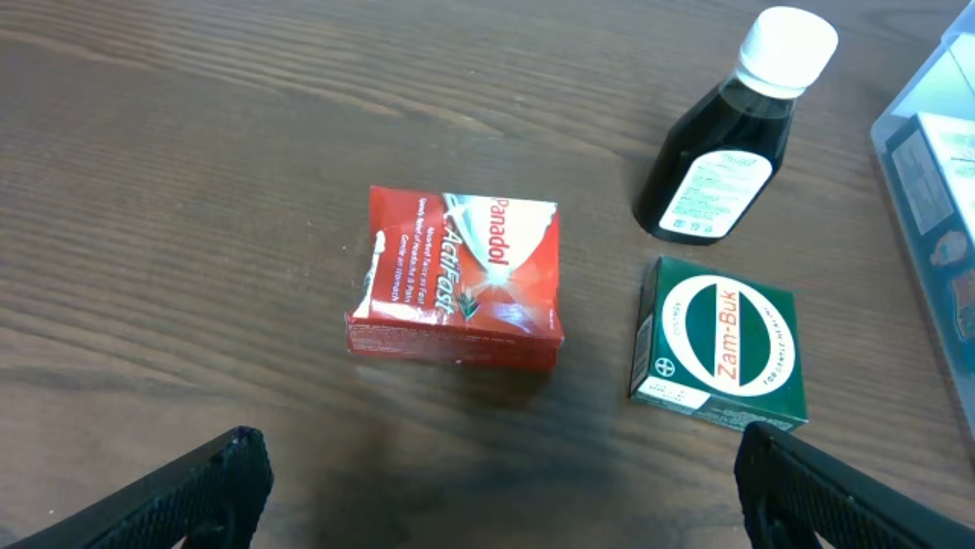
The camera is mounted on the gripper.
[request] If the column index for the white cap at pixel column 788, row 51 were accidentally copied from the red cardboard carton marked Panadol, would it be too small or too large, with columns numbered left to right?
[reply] too small
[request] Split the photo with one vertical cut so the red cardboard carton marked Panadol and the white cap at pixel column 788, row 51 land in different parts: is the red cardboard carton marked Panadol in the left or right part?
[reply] left
